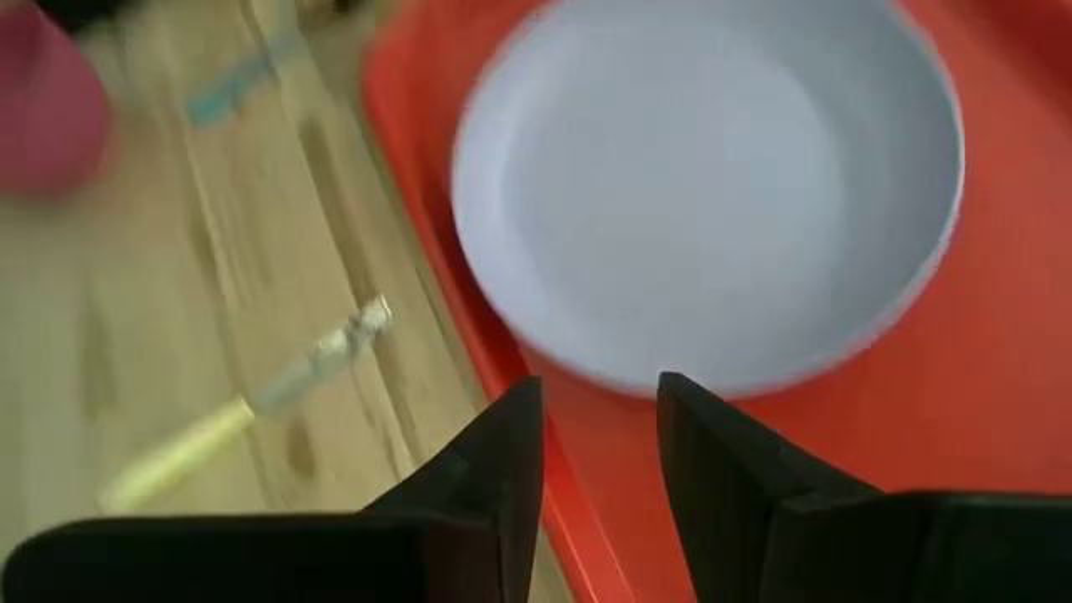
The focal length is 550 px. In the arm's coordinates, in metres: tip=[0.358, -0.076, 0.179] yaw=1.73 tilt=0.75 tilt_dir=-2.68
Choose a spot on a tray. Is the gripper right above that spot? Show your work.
Tray: pixel (940, 412)
Where the gripper would land: (662, 456)
Gap right in the image ≈ 0.129 m
Gap up in the image ≈ 0.017 m
Image right, in the arm's axes = (cos(yaw), sin(yaw)) = (cos(1.73), sin(1.73)) = (-0.159, 0.987)
Image up, in the arm's axes = (-sin(yaw), cos(yaw)) = (-0.987, -0.159)
Move = gap right · image right + gap up · image up = 0.129 · (-0.159, 0.987) + 0.017 · (-0.987, -0.159) = (-0.037, 0.125) m
Target = tip + move = (0.358, -0.076) + (-0.037, 0.125) = (0.321, 0.049) m
Distance to move = √((-0.037)² + 0.125²) = 0.130 m
Lined up (within 0.02 m)? 0.130 ≥ 0.02, so no
